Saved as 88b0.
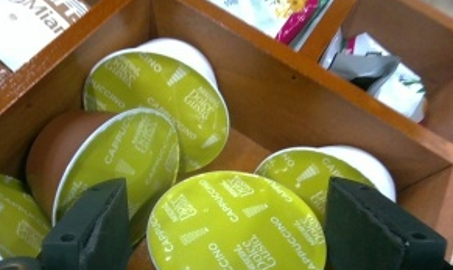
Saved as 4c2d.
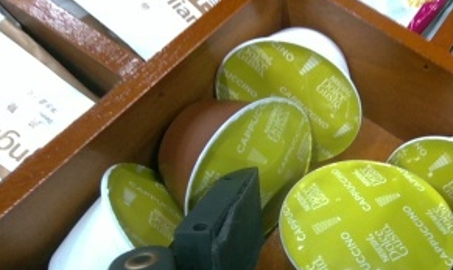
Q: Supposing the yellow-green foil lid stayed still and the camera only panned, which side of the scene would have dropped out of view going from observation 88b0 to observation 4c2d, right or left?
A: right
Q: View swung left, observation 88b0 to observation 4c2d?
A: yes
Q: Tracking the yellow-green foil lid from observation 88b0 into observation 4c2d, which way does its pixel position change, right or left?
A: right
